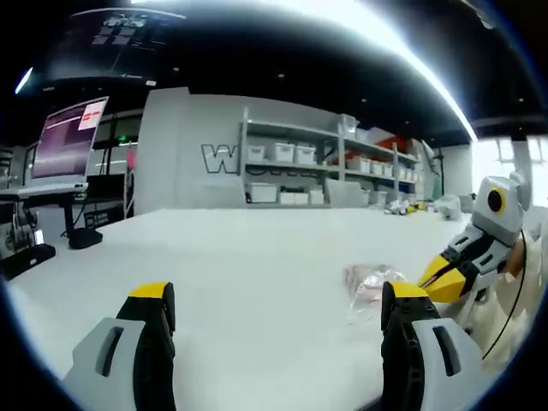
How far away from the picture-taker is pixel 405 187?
11.173ft

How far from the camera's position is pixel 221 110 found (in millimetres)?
2746

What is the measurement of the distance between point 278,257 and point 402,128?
198.06 inches

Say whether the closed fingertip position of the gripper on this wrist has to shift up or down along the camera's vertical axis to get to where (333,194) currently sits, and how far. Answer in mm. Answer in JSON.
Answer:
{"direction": "up", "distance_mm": 147}

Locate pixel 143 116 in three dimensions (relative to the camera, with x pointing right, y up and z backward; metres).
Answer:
(-2.125, 1.442, -2.077)

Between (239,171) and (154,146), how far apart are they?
4.797 ft

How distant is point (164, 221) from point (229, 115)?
2757mm

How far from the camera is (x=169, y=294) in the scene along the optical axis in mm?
90

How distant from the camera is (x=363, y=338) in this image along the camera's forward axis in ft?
0.344

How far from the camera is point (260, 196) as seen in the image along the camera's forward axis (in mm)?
2643

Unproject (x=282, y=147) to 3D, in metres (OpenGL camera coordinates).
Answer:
(0.084, 0.794, -2.400)

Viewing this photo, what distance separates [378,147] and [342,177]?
3.788 feet

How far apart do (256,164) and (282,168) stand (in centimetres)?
68.2

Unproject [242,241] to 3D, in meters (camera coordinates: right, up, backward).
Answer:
(-0.076, -0.081, -0.410)

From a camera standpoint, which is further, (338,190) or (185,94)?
(185,94)

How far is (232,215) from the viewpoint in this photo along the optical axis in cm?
87.2

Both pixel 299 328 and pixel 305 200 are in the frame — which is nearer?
pixel 299 328

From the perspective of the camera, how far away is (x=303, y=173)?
3313 mm

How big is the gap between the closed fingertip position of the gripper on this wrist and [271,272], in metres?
0.130

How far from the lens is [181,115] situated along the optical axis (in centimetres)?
235.5

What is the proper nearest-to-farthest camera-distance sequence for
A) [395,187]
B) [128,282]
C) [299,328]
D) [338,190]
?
[299,328] < [128,282] < [338,190] < [395,187]

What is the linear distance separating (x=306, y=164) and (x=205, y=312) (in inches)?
99.44

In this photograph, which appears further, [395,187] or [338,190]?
[395,187]

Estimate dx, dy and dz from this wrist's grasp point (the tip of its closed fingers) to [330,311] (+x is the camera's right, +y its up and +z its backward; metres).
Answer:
(0.056, -0.053, -0.028)

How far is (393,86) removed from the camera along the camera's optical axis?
7.088ft

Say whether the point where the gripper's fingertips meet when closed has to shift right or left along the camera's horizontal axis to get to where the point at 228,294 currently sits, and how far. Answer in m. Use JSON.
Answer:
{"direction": "left", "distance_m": 0.050}

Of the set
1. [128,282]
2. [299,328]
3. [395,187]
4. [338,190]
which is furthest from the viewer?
[395,187]
